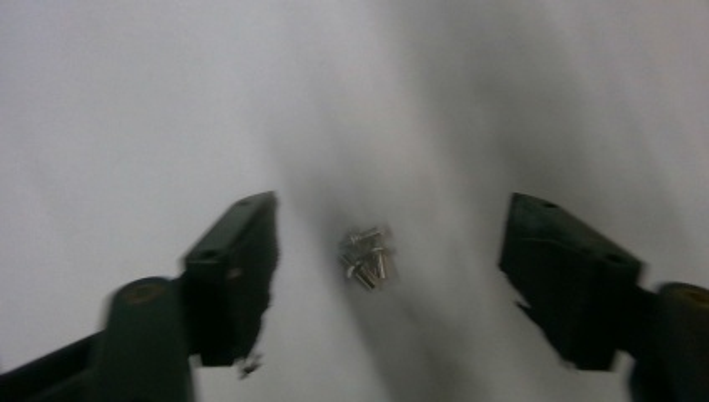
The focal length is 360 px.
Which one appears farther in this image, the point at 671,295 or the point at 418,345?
the point at 418,345

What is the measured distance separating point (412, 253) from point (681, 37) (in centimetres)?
12.6

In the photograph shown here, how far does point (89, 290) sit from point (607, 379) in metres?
0.20

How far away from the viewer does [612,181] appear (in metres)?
0.13

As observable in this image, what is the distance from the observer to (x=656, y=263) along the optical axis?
0.13 metres

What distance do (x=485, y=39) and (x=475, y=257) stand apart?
0.265ft

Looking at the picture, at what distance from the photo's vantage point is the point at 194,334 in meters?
0.07

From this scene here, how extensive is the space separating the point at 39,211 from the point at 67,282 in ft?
0.10

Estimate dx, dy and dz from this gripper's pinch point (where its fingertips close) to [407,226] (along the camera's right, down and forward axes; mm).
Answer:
(11, 3, 23)

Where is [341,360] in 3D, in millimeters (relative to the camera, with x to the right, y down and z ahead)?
(-4, 60, 137)

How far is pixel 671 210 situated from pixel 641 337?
0.10m

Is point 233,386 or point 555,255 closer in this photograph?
point 555,255

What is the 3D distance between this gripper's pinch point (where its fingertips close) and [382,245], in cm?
2.5

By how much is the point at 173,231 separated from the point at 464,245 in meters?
0.11

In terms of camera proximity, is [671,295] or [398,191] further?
[398,191]

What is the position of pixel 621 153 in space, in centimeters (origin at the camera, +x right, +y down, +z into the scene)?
(9.9, -1.8, 13.4)

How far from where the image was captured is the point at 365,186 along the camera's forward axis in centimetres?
13.6

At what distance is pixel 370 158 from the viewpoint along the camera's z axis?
0.14 metres

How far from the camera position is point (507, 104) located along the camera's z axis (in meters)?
0.13

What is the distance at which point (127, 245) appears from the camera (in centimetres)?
13.7

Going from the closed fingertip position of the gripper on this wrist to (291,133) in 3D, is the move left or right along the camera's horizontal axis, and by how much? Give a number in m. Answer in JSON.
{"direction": "left", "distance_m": 0.032}

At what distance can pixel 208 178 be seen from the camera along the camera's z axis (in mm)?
136

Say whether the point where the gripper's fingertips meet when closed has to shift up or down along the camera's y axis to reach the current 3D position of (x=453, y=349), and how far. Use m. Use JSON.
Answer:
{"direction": "down", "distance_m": 0.049}

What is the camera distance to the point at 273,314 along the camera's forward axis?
0.14m

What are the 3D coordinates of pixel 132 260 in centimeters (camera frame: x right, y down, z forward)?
(-8.4, 2.3, 13.7)
